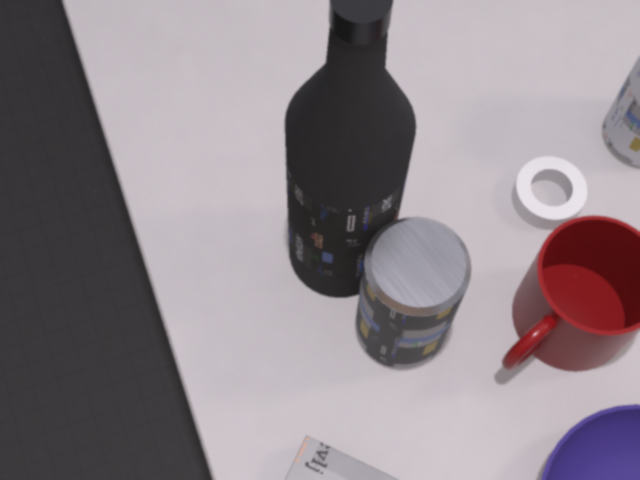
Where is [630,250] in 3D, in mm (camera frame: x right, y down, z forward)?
(213, 7, 658)

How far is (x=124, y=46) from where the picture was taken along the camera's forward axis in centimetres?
79.3

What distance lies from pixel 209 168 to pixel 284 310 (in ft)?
0.431

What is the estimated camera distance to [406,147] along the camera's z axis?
1.773 ft

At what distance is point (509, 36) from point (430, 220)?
272mm

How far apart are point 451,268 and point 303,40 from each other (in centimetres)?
29.6

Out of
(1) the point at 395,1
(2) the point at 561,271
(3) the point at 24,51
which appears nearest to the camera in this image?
(2) the point at 561,271

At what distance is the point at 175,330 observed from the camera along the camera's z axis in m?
0.694

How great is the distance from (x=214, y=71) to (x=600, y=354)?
375mm

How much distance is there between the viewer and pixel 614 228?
649 mm

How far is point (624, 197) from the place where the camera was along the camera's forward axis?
2.440ft

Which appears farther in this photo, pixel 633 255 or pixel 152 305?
pixel 152 305

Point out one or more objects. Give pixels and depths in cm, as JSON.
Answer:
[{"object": "can", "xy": [410, 291], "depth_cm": 57.9}]

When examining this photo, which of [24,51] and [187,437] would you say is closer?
[187,437]

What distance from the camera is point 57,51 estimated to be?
1701 mm

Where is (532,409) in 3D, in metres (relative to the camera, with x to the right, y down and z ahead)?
(0.149, 0.119, 0.675)

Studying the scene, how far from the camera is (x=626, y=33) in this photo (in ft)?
2.644

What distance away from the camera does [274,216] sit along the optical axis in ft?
2.403
